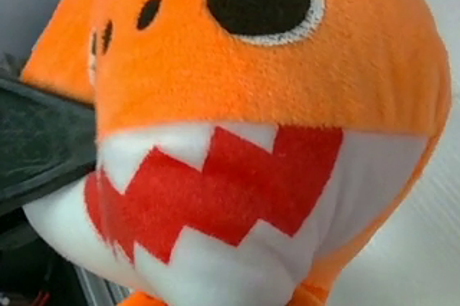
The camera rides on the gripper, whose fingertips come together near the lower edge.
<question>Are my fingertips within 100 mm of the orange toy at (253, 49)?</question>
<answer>yes</answer>
